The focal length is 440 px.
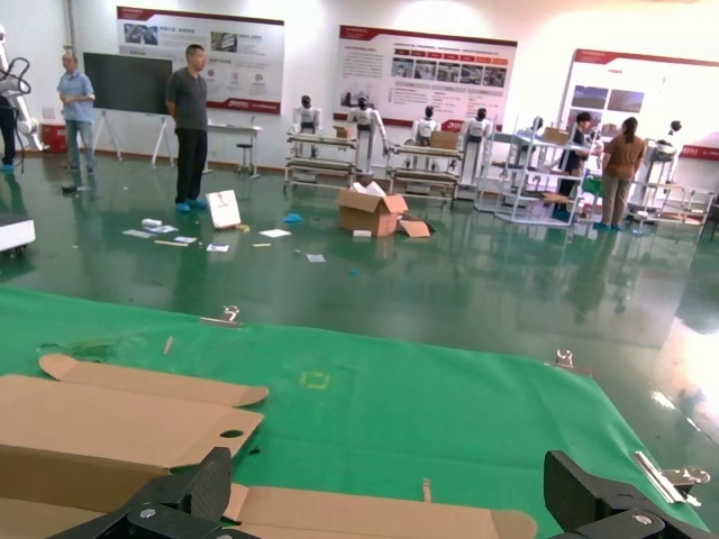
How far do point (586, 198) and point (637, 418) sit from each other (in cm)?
395.8

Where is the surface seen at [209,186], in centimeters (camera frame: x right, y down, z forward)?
(-181.7, -102.1, 524.1)

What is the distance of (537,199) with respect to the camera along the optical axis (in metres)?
5.32

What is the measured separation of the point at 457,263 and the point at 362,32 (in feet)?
11.08

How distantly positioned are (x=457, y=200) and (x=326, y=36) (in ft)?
8.87

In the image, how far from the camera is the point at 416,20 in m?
5.25

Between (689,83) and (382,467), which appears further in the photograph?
(689,83)

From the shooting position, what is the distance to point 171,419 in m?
0.49

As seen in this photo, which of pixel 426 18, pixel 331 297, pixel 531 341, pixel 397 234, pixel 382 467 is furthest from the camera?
pixel 426 18

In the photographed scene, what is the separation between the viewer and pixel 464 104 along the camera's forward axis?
5.49m

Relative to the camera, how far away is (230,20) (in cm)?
547.6

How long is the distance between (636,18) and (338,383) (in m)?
5.76

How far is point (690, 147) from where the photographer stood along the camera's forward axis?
485.8 cm

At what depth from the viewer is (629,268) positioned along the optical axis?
12.756 ft

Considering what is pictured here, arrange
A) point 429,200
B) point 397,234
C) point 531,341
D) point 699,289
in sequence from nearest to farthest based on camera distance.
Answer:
point 531,341
point 699,289
point 397,234
point 429,200

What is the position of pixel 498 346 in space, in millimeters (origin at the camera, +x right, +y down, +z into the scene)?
(760, 413, 2453)

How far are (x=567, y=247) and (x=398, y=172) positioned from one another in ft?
7.72

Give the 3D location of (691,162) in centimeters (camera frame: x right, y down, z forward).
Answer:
(371.0, -124.3, 489.8)

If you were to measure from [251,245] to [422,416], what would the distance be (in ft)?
10.77

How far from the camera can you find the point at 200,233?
12.552ft

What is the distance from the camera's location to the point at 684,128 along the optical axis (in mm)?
4804

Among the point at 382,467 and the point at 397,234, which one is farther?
the point at 397,234

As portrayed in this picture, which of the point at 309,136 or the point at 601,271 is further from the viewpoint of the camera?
the point at 309,136
